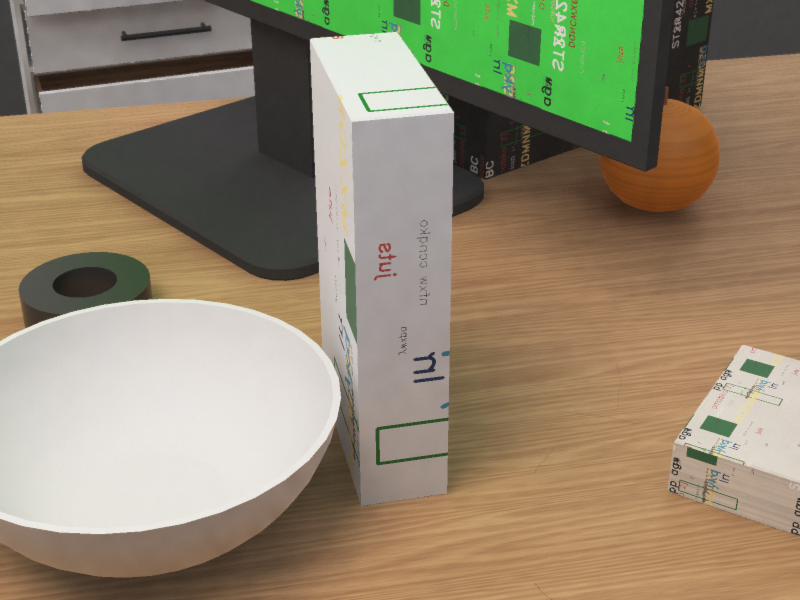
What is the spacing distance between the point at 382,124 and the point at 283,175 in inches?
13.61

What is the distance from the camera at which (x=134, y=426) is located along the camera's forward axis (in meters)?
0.559

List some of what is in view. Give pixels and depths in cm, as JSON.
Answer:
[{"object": "bowl", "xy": [156, 433], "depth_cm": 55.9}, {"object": "monitor", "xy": [468, 55], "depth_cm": 62.4}]

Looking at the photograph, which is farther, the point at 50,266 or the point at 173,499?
the point at 50,266

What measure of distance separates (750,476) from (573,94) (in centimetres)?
18.8

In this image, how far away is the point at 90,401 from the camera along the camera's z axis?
0.557 metres

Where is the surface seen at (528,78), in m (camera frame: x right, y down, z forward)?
(0.060, -0.103, 0.598)

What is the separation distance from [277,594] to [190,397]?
0.117 meters

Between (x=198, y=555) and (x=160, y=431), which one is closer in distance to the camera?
(x=198, y=555)

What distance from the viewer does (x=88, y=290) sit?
2.200 ft

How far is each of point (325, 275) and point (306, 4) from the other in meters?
0.220

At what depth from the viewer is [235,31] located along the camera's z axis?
2.485 m

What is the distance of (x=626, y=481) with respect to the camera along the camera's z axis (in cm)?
53.9

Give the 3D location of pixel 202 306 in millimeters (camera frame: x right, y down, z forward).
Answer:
(-86, 3, 562)

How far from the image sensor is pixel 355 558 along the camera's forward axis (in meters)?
0.498

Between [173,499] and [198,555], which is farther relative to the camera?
[173,499]

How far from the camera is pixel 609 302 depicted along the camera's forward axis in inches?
26.30

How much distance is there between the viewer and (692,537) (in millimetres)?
508
